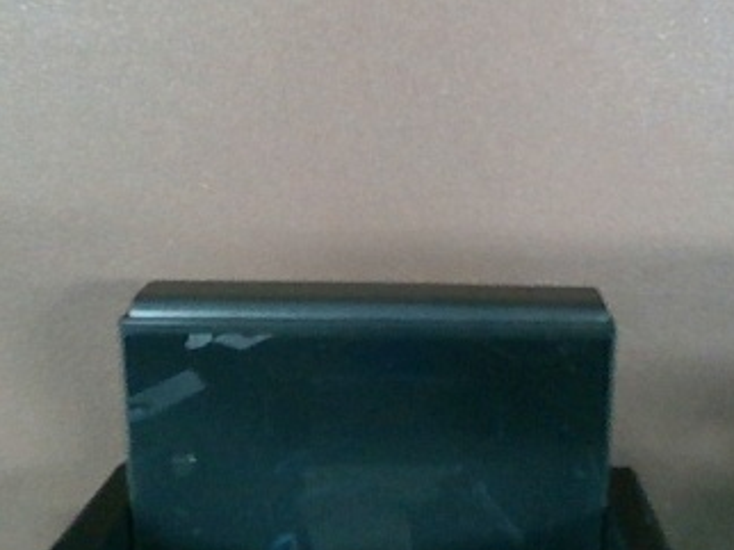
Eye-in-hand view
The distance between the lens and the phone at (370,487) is 5 in.
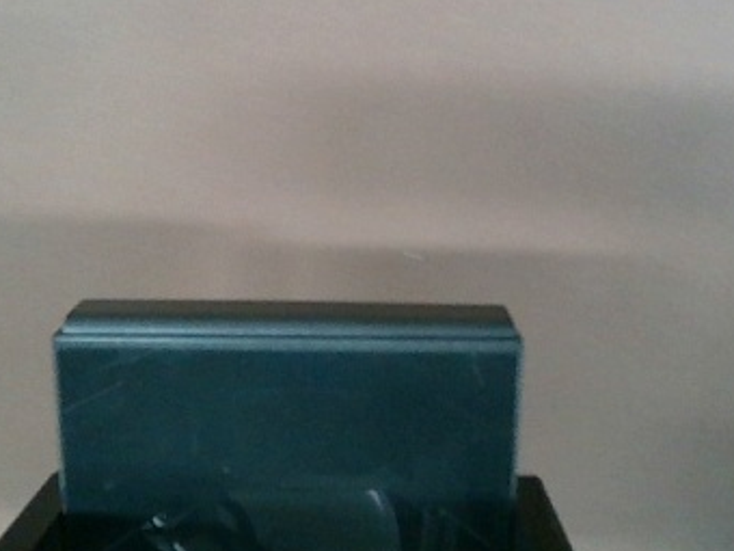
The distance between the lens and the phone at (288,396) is 5 in.
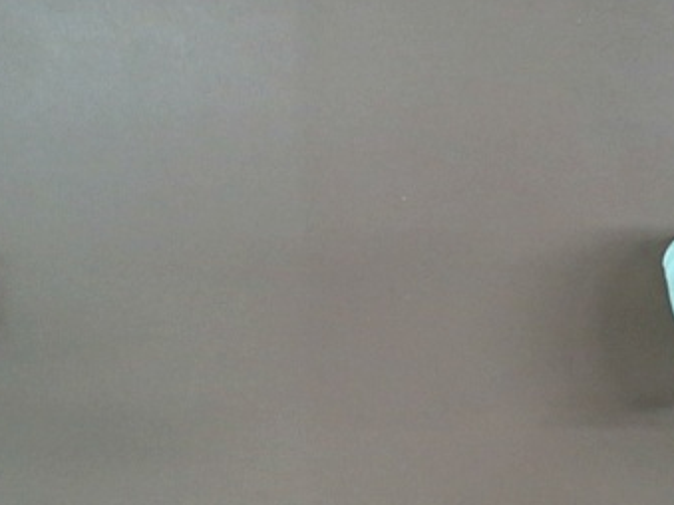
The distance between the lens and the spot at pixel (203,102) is 22 in.
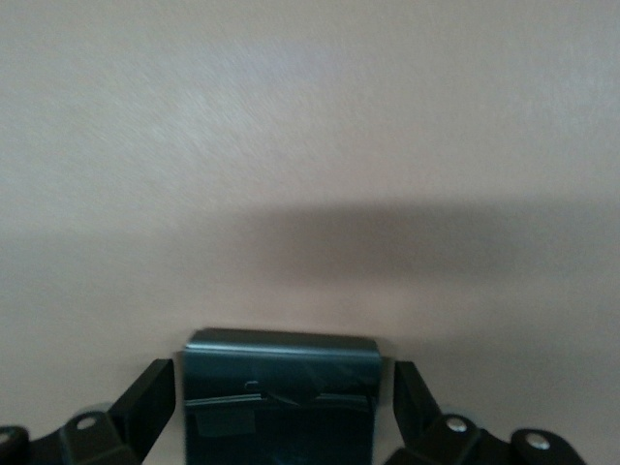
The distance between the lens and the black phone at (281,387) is 5 in.
